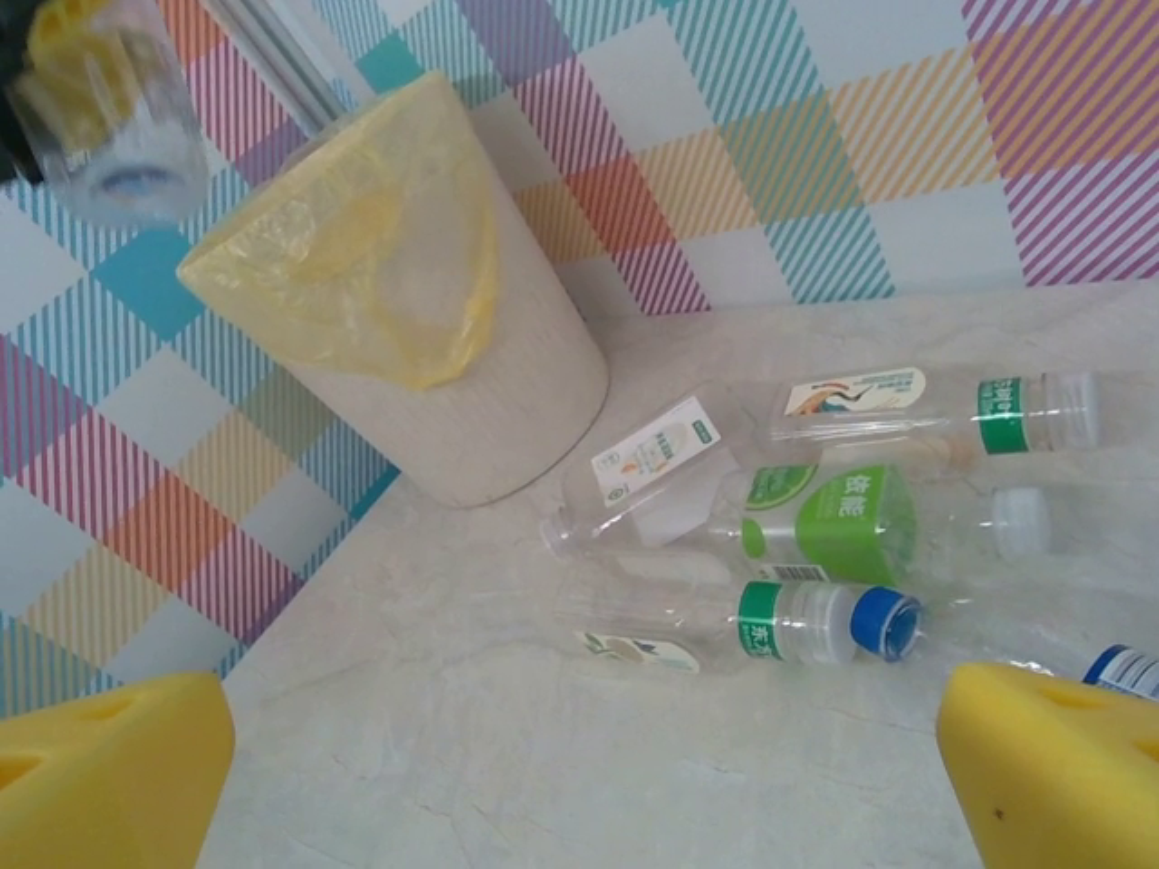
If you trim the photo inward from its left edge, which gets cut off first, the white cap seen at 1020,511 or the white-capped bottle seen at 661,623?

The white-capped bottle.

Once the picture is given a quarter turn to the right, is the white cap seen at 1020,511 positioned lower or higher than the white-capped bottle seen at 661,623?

Lower.

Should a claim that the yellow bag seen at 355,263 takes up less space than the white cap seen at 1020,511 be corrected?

Yes.

